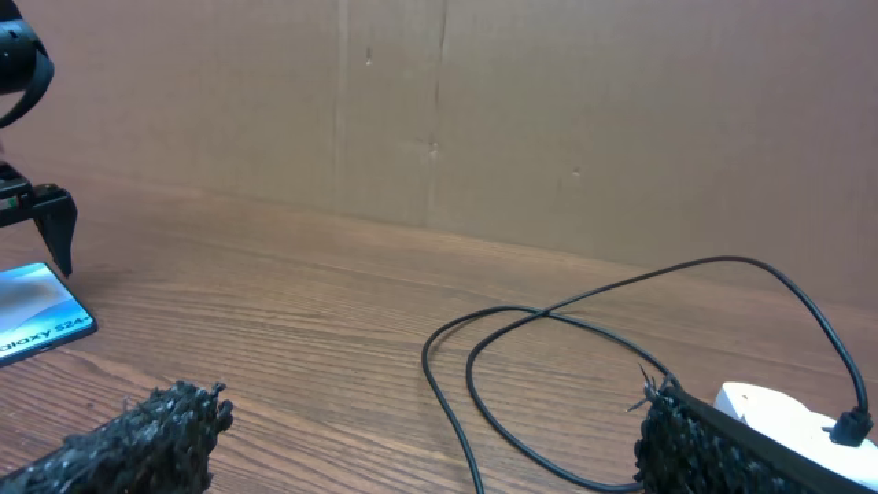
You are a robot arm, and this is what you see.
[request] If the image centre were the origin and the x-axis pointed left, would the phone at x=47, y=320's x value be negative or positive?
[reply] Positive.
[request] If a box is put right beside the black plug at x=848, y=432 on its right-hand side in the picture, is it horizontally closer to the phone at x=47, y=320 than the black plug at x=848, y=432 is?
[reply] No.
[request] Turning the camera which way, left or right, would succeed in moving the black plug at x=848, y=432 toward the centre of the frame?
[reply] Right.
